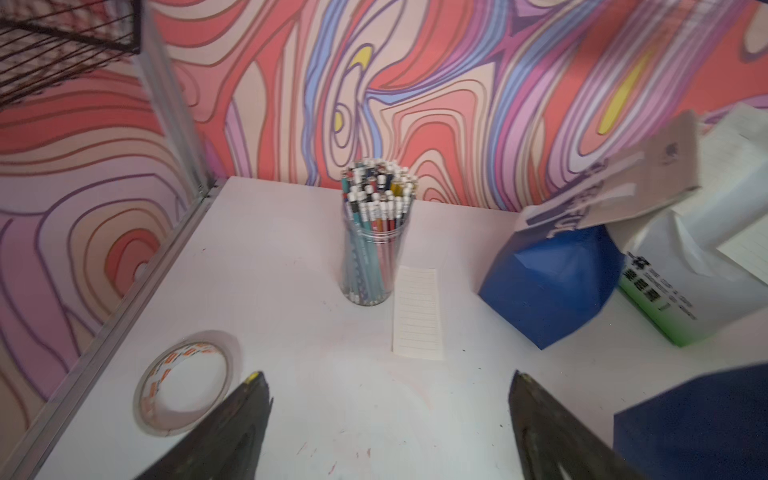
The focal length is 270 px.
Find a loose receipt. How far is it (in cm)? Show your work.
Position in the image: (416, 313)
Edge pixels: (417, 358), (420, 268)
Apparent size = √((420 − 417)² + (358 − 268)²) = 90 px
Physical size ≈ 13.6 cm
Distance = focal length × physical size / apparent size = 270 × 13.6 / 90 = 40.8 cm
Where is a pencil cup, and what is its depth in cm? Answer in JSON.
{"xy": [374, 240], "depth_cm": 29.6}
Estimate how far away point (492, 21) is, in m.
0.38
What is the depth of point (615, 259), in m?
0.27
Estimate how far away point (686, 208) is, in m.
0.39
